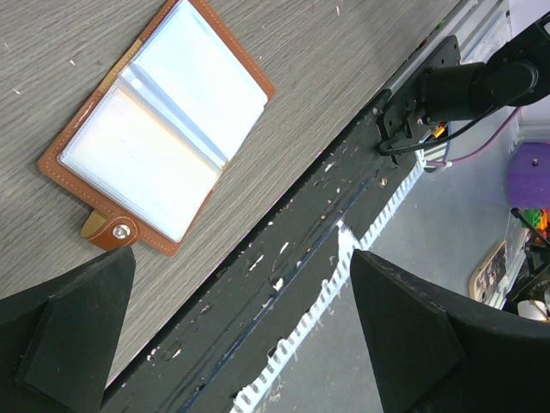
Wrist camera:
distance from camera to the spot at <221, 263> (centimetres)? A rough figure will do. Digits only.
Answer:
30
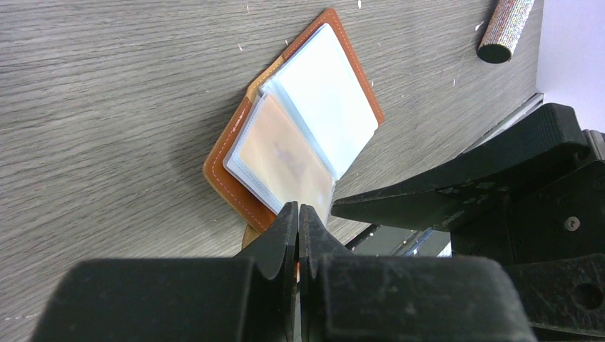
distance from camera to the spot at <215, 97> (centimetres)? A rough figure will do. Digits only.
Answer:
17
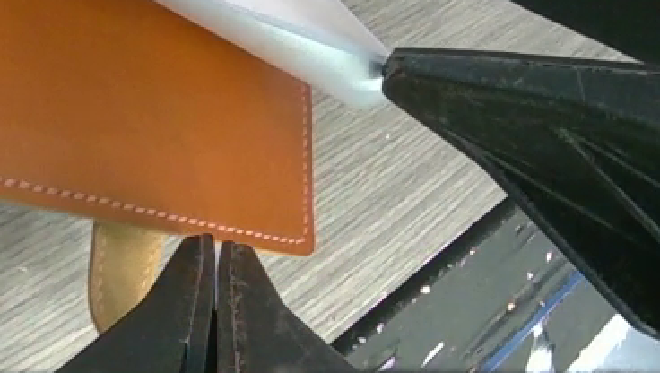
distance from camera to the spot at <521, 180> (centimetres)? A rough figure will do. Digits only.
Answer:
17
